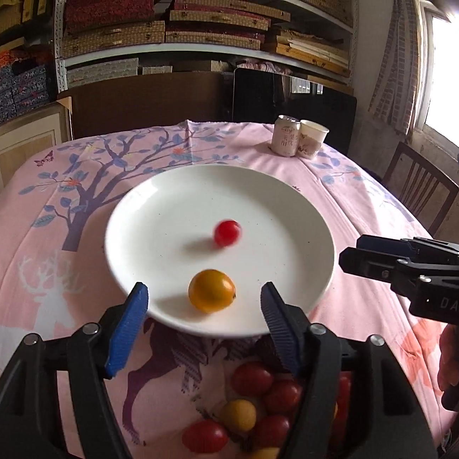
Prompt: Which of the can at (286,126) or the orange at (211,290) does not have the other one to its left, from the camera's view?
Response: the orange

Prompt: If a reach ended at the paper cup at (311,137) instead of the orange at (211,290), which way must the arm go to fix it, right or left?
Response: left

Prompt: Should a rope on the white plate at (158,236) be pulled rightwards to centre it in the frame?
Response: yes

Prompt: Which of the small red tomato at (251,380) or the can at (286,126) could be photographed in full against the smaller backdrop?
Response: the small red tomato

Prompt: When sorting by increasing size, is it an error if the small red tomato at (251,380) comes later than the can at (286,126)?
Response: yes

